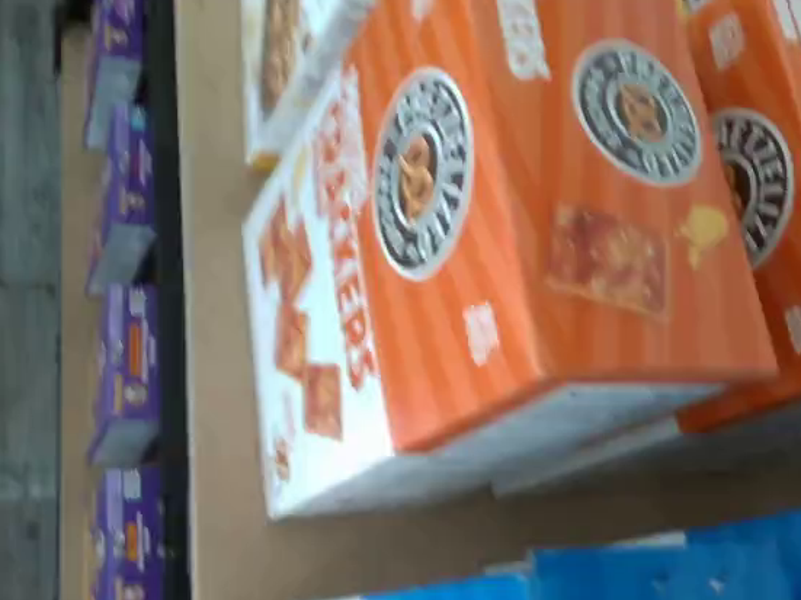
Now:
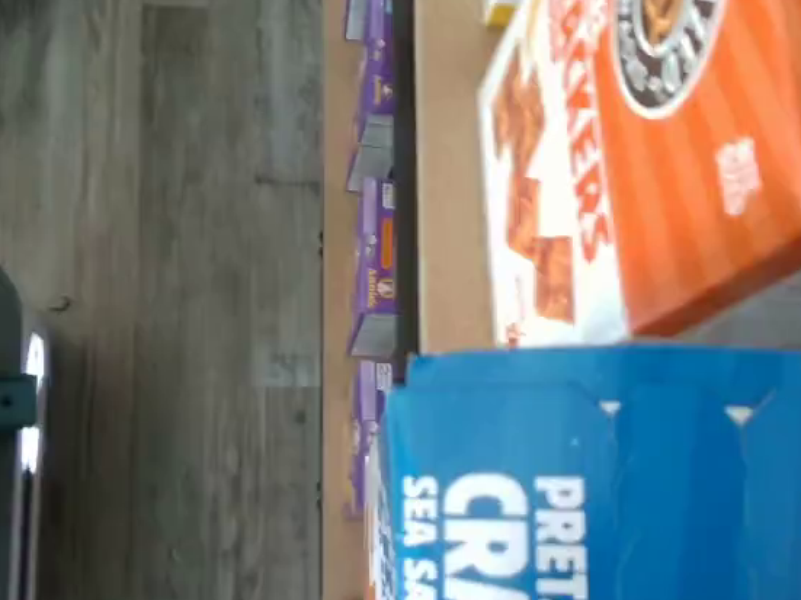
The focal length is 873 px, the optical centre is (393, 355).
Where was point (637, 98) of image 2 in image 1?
[396, 259]
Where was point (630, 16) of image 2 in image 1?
[389, 193]
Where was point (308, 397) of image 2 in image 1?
[43, 509]
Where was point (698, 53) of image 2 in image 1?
[447, 233]
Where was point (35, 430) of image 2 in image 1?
out of view
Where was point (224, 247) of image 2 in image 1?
out of view
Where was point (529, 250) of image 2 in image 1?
[298, 373]
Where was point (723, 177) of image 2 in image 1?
[469, 333]
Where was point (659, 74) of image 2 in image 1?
[415, 244]
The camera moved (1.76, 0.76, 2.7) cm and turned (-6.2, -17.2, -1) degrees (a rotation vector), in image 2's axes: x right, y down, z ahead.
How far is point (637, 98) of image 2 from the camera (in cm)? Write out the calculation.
Match in image 1: (396, 259)
Lens distortion: small
With the camera's turn undone = (396, 259) rotated by (6.2, 17.2, 1) degrees = (672, 156)
Disparity in y = 156 - 98 = 58 px
Pixels from centre = 156 - 355 = -199 px
Depth = (focal length × move down - pixels from centre × move ahead) / disparity = (873 × 0.76 - (-199) × 2.7) / 58 = (663.48 - (-537.3)) / 58 = 1200.78 / 58 = 20.7 cm
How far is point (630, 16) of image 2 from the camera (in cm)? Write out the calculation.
Match in image 1: (389, 193)
Lens distortion: small
With the camera's turn undone = (389, 193) rotated by (6.2, 17.2, 1) degrees = (667, 84)
Disparity in y = 84 - 16 = 68 px
Pixels from centre = 84 - 355 = -271 px
Depth = (focal length × move down - pixels from centre × move ahead) / disparity = (873 × 0.76 - (-271) × 2.7) / 68 = (663.48 - (-731.7)) / 68 = 1395.18 / 68 = 20.5 cm
